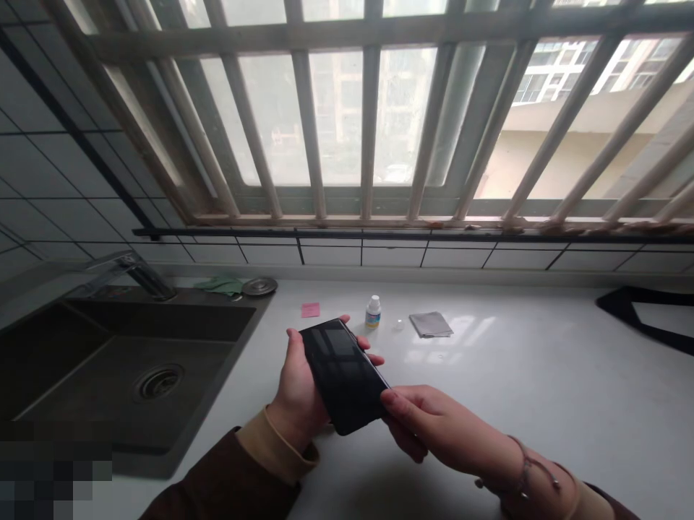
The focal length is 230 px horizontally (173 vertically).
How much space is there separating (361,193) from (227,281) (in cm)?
42.4

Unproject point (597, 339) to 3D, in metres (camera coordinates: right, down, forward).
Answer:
(0.486, 0.206, 0.450)

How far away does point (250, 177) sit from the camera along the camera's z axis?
17.480 feet

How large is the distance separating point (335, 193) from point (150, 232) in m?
0.460

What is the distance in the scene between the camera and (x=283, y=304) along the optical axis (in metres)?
0.633

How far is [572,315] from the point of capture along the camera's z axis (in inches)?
19.95

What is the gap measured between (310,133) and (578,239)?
2.010ft

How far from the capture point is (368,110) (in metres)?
0.366

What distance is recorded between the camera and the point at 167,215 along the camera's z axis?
1.702ft

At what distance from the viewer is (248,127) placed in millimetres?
399

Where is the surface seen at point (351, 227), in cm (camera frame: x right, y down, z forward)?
(1.1, -9.9, 52.2)

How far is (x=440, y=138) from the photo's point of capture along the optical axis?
494 mm

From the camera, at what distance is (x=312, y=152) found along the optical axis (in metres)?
0.420

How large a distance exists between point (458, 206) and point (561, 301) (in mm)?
389

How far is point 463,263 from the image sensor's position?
0.907 metres

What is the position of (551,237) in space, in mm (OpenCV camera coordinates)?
(439, -63, 499)

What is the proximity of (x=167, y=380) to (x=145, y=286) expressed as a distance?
35.4cm
